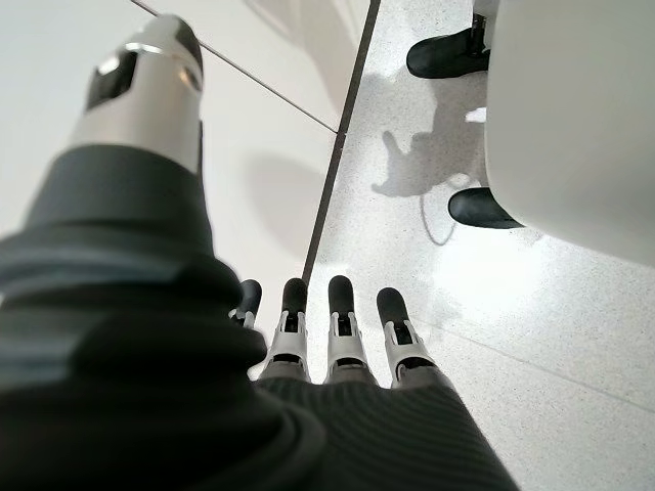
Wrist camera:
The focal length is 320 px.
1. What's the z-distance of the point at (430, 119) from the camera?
603 millimetres.
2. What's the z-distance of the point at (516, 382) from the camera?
572 millimetres.
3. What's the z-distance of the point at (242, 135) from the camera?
380 millimetres.
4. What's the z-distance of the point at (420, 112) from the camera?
609 millimetres.
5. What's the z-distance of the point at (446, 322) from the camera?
610 millimetres.
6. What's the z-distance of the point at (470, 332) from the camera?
596 millimetres.
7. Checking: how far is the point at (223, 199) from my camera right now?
383 millimetres.
